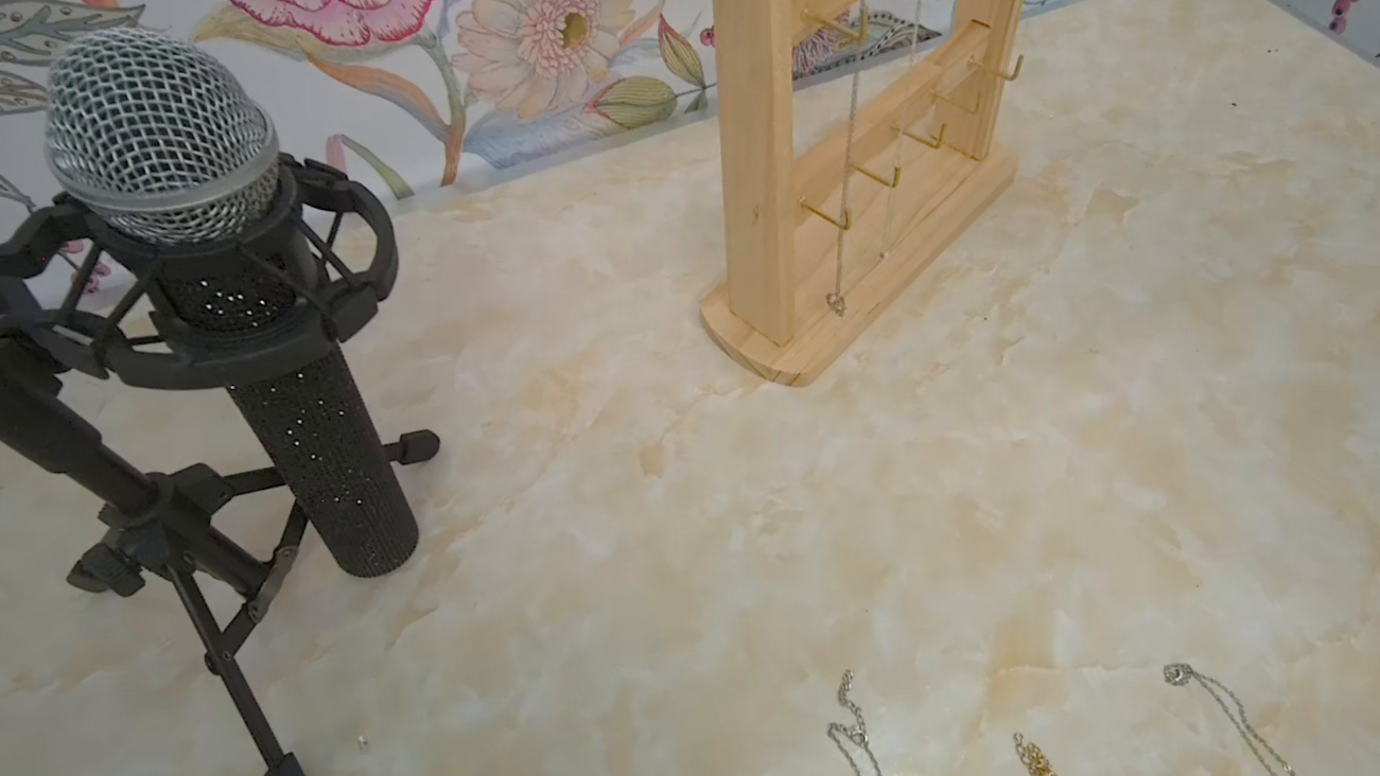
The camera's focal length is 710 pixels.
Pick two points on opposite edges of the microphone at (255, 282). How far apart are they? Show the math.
Real span: about 8.7 cm
Edge pixels: (164, 386), (345, 180)
Span in the image = sqrt((345 - 164)^2 + (386 - 180)^2) = 274 px
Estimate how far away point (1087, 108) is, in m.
0.542
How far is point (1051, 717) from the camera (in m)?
0.310
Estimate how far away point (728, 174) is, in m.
0.343
